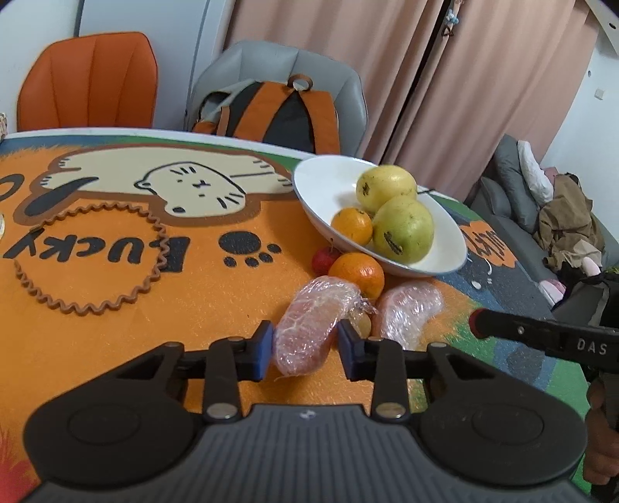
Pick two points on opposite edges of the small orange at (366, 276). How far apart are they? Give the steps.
Physical size ≈ 4.1 cm
Opposite edges: (337, 258), (383, 286)
Size in the image = √((383 − 337)² + (286 − 258)²) = 54 px
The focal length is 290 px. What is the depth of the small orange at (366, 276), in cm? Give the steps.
Distance from the camera = focal length × physical size ÷ size in the image = 290 × 4.1 ÷ 54 = 22.0 cm
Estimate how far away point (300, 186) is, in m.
0.267
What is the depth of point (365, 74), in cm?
123.1
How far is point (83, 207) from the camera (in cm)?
20.7
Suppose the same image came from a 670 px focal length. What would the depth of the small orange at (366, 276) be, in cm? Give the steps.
Distance from the camera = focal length × physical size ÷ size in the image = 670 × 4.1 ÷ 54 = 50.9 cm
